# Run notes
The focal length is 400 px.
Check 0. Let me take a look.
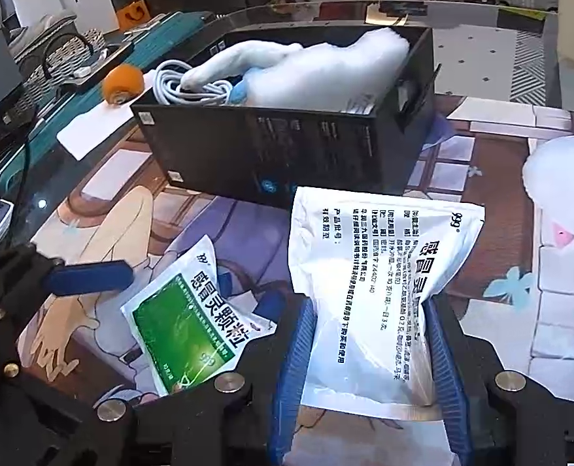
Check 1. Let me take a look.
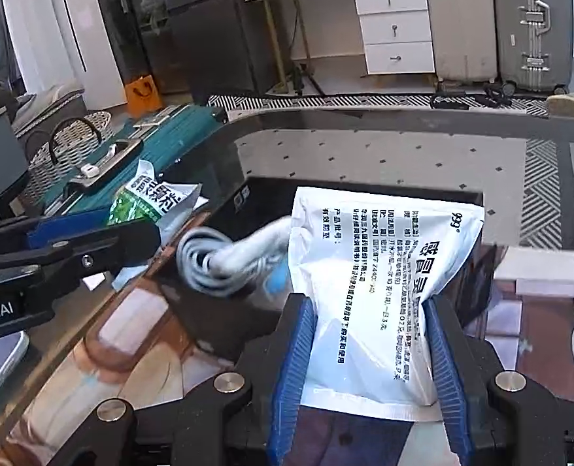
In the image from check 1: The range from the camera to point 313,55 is 240.9 centimeters.
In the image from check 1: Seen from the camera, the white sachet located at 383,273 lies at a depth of 13.4 centimeters.
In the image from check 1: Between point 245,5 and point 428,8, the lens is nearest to point 428,8.
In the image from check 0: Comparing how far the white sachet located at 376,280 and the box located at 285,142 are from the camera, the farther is the box.
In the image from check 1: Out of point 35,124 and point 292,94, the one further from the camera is point 292,94.
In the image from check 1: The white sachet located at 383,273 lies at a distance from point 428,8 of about 180.3 centimeters.
